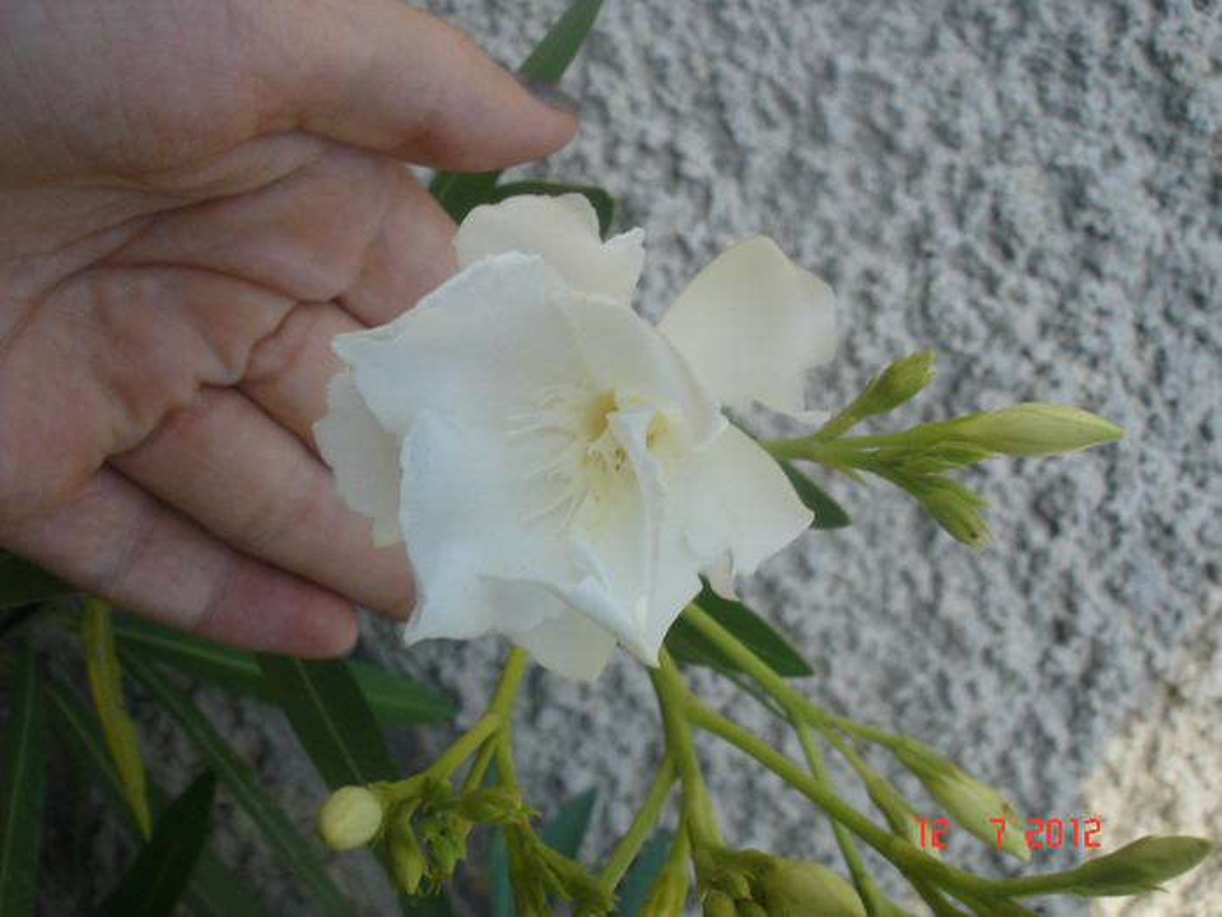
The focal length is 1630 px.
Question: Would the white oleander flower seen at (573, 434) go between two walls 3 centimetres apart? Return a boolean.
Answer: False

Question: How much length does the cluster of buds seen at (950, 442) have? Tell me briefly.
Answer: About 4.9 centimetres, I think.

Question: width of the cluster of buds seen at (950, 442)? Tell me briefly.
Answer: Maybe 2.7 centimetres.

